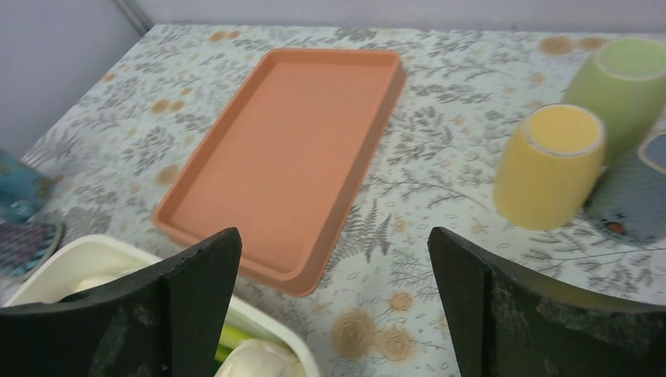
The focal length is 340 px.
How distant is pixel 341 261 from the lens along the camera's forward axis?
14.37 inches

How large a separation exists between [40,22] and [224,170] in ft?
1.88

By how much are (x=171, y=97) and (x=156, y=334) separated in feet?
2.09

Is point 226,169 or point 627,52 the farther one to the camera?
point 226,169

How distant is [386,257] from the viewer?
35.5cm

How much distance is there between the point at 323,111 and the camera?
475 millimetres

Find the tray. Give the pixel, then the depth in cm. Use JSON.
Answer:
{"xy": [290, 149], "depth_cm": 45.3}

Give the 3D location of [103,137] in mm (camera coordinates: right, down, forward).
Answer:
(-424, -99, 613)

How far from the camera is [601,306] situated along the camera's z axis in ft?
0.20

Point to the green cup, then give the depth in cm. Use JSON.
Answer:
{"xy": [620, 82], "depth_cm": 28.0}

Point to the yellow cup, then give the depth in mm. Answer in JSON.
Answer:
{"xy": [550, 161], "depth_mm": 260}

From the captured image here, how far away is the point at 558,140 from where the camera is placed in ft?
0.85

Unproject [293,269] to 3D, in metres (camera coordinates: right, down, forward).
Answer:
(-0.045, 0.080, 0.356)

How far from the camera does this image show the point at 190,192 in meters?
0.45

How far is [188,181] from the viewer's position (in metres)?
0.46

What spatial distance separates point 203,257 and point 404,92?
0.42 m

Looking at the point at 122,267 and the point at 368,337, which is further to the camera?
the point at 122,267

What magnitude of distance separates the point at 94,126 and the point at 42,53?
0.21 m

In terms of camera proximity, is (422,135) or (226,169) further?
(226,169)

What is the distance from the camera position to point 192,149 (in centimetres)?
52.9
